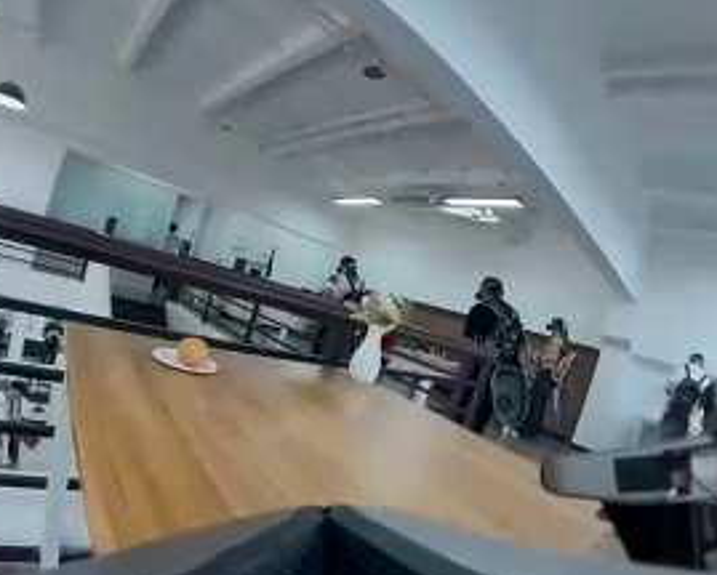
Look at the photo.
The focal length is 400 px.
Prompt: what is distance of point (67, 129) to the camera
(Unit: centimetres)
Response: ~473.3 centimetres

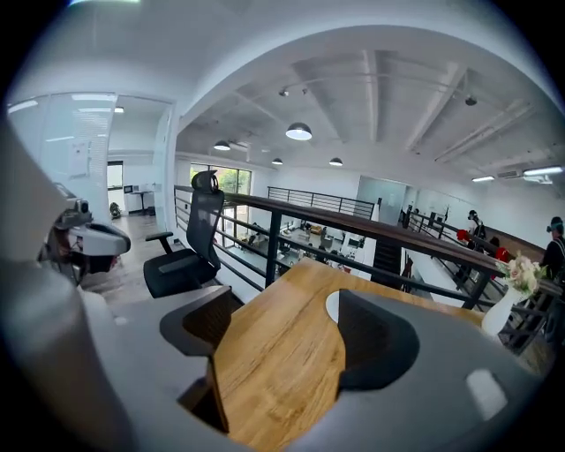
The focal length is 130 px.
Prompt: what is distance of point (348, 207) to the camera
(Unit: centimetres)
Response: ~563.2 centimetres

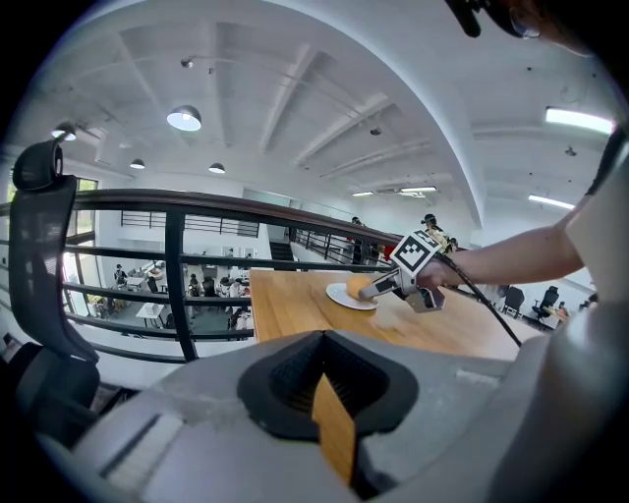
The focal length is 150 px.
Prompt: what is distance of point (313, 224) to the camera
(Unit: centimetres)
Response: ~61.7 centimetres

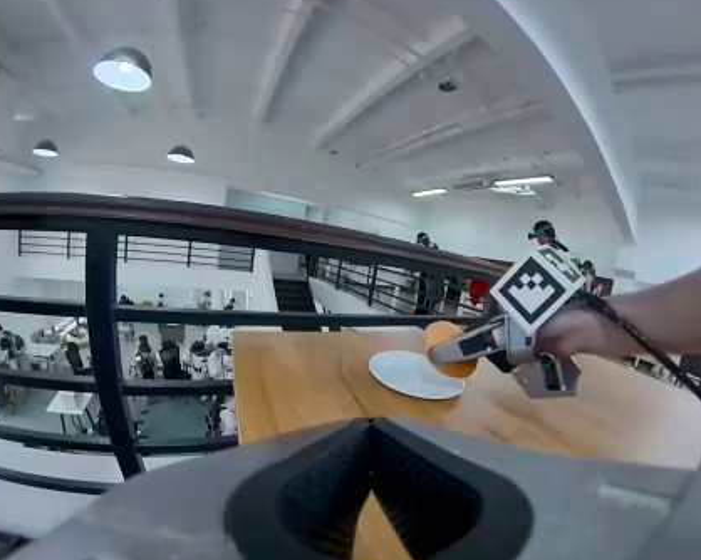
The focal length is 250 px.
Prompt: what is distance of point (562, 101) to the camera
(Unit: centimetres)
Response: ~223.6 centimetres

